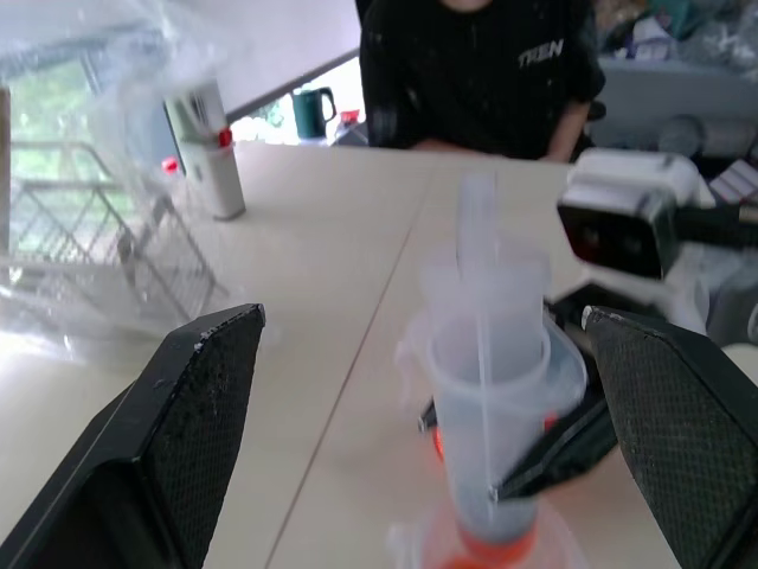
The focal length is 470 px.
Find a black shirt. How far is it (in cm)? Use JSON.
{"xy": [486, 80], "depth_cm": 88.8}
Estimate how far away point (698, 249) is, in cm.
17.7
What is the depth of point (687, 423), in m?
0.07
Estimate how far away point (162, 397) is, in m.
0.06
